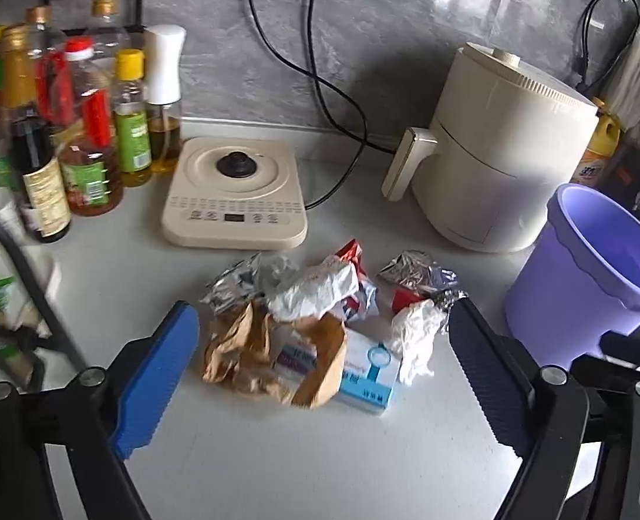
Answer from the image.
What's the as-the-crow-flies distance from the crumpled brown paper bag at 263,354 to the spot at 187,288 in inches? 5.0 inches
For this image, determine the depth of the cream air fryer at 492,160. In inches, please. 15.2 inches
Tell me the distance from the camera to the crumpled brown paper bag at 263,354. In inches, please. 11.0 inches
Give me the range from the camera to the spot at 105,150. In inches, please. 13.8 inches
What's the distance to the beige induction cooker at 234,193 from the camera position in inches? 17.1 inches
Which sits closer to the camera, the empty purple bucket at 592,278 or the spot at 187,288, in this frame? The empty purple bucket at 592,278
